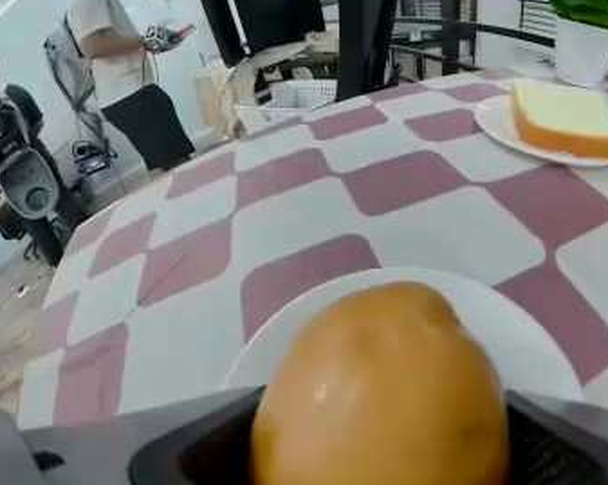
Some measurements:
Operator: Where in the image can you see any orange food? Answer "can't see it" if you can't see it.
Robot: column 372, row 386
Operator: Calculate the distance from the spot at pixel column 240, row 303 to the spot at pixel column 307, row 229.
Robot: 6.6 cm
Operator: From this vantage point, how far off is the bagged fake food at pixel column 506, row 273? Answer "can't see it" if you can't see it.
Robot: can't see it
